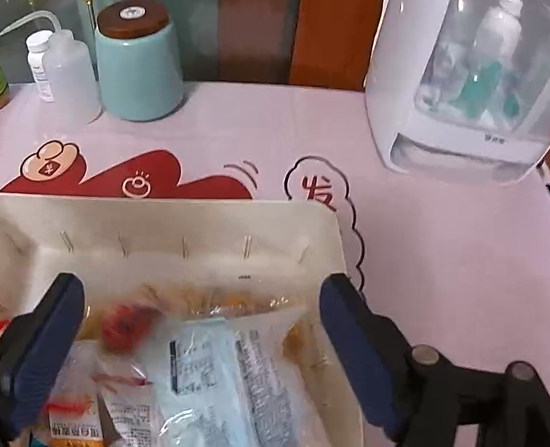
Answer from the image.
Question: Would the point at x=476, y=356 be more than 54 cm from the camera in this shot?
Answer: No

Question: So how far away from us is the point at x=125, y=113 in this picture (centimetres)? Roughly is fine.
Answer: 44 cm

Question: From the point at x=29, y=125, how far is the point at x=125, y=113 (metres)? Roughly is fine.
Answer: 0.15 m

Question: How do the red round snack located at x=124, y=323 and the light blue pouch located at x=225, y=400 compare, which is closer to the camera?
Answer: The light blue pouch

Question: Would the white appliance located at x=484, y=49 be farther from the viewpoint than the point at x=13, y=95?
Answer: No

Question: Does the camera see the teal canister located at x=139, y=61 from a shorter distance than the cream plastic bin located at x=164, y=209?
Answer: No

